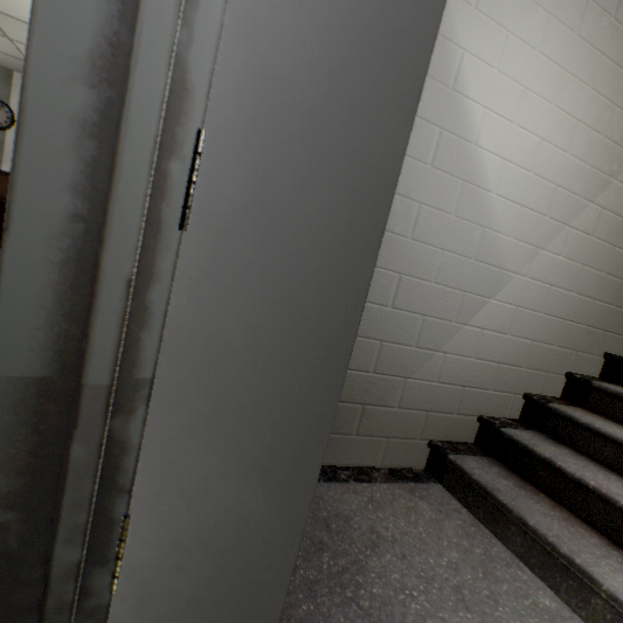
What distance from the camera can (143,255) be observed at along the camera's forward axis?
668 millimetres

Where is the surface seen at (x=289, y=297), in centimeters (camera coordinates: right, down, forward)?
(-4, -3, 74)

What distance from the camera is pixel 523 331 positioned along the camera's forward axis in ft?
6.87

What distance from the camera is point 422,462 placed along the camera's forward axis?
204cm

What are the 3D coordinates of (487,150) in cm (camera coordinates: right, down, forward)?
(85, -77, 180)

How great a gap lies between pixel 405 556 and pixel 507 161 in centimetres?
183

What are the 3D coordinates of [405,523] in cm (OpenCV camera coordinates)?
(39, 89, 151)

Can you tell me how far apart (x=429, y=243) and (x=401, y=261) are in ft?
0.56

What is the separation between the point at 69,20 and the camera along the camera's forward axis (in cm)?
58

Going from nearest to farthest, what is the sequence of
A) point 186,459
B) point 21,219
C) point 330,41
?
point 21,219 → point 330,41 → point 186,459

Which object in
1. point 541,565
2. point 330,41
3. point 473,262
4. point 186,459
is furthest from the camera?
point 473,262

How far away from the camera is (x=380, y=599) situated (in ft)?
3.64

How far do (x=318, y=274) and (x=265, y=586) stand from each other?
2.35 feet

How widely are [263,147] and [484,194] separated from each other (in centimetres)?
151

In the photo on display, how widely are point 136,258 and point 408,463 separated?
1.85m

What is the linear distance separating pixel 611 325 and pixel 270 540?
8.45ft

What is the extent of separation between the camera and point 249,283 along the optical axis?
728 mm

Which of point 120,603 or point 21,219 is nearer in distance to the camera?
point 21,219

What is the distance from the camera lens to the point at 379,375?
1.84m

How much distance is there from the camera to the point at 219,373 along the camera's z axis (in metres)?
0.74

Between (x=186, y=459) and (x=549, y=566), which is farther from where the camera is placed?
(x=549, y=566)

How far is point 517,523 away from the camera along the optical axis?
4.86 ft
